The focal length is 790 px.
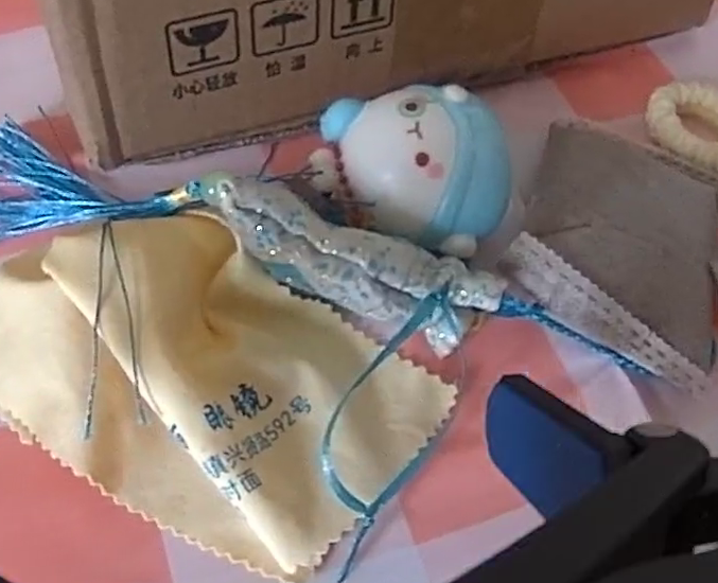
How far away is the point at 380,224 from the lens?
0.20 meters

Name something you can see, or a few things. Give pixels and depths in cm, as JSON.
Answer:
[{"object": "cardboard box", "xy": [377, 11], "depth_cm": 22.5}, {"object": "blue-capped doll", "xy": [427, 168], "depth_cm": 19.6}, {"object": "blue tasselled sachet", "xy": [327, 253], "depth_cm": 18.1}, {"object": "yellow cloth", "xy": [199, 381], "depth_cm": 17.9}]

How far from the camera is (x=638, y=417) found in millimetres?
201

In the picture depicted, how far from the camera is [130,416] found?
7.02 inches

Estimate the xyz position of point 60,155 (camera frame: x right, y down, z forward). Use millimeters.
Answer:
(-95, -43, 239)

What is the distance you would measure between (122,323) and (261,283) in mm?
38

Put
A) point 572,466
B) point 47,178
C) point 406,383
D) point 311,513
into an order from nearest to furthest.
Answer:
point 572,466 → point 311,513 → point 406,383 → point 47,178

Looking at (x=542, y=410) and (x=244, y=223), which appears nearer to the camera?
(x=542, y=410)

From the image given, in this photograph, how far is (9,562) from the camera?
0.17 m

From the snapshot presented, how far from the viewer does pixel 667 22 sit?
0.937 ft

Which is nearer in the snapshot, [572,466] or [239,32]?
[572,466]

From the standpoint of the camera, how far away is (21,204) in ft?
0.73

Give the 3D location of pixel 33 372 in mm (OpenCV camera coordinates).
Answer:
(-80, 22, 186)

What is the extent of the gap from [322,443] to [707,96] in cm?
19.0

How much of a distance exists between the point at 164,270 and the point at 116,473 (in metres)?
0.05

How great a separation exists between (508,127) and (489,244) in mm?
54

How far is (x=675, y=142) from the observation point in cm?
25.4

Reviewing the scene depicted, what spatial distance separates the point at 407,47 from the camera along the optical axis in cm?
24.2
